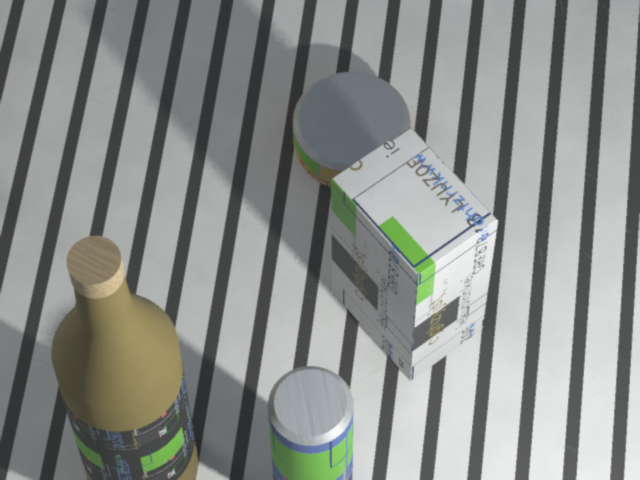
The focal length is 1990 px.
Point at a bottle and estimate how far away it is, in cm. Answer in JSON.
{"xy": [121, 375], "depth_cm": 115.4}
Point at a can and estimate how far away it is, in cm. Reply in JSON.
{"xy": [345, 122], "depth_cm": 143.6}
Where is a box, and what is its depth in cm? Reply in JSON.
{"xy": [410, 251], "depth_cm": 124.4}
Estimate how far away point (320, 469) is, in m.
1.254
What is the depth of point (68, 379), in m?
1.168
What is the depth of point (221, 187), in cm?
145.2
